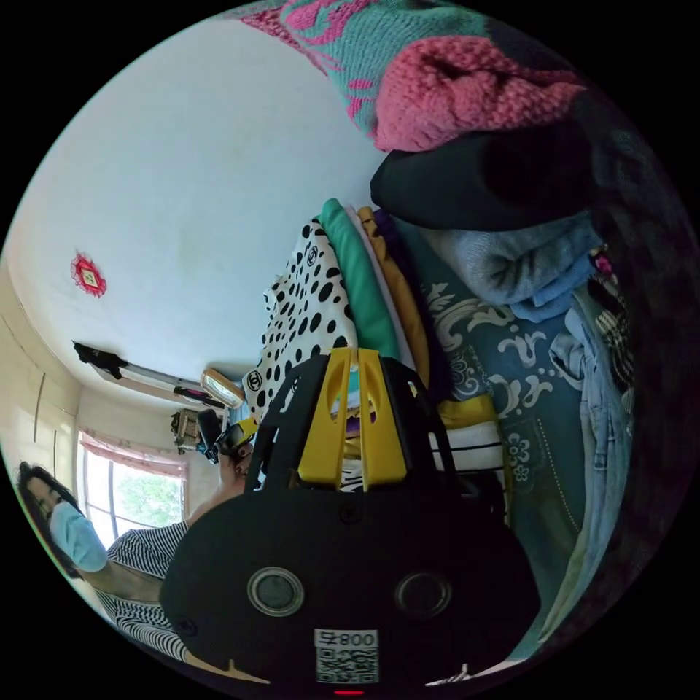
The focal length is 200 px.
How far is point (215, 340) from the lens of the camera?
1.23 metres

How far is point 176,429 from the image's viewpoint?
108.06 inches

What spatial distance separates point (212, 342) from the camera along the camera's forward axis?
1.25m

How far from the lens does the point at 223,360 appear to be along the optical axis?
1517mm

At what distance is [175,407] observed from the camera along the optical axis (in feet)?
9.57

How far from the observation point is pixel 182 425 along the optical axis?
277.4cm

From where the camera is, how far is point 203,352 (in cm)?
138.2

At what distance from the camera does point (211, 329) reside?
3.680 feet
